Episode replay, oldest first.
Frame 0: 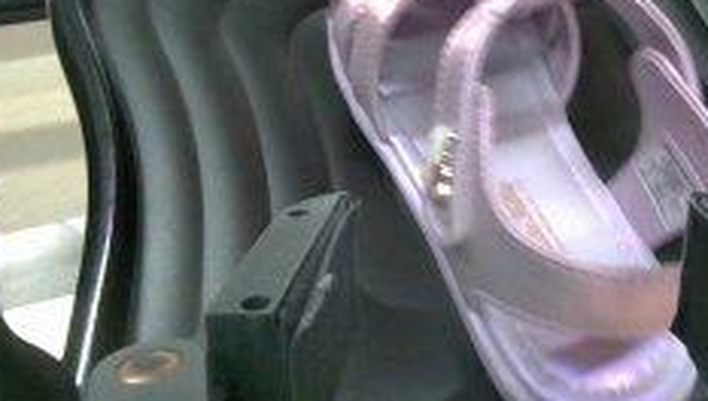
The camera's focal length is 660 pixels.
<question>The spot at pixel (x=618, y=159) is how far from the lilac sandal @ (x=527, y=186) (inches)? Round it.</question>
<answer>roughly 2 inches</answer>
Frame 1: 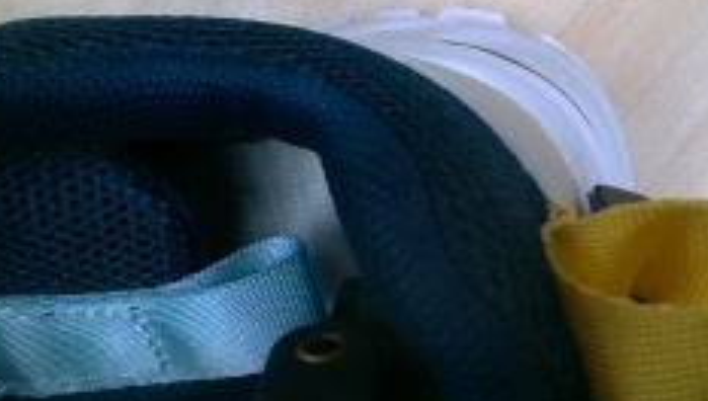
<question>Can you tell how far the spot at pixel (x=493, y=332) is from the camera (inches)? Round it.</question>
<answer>roughly 3 inches</answer>
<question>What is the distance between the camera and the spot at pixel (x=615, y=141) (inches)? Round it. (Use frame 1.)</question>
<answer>roughly 6 inches</answer>
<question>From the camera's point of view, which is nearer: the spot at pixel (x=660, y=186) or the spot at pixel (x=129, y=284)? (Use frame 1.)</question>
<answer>the spot at pixel (x=129, y=284)</answer>
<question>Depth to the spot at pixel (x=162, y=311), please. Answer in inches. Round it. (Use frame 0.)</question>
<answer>roughly 7 inches</answer>
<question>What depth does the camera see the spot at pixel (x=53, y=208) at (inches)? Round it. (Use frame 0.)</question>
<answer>roughly 56 inches</answer>
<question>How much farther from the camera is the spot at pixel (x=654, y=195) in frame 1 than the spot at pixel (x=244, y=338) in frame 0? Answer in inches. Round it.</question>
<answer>3 inches</answer>
